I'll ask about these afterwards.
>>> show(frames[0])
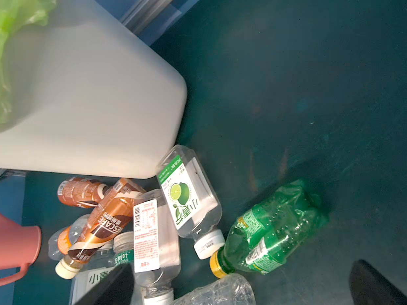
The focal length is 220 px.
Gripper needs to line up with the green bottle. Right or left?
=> right
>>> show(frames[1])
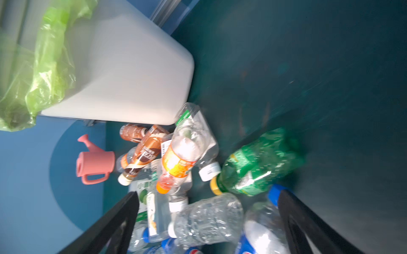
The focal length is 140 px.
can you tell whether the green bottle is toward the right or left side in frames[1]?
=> right
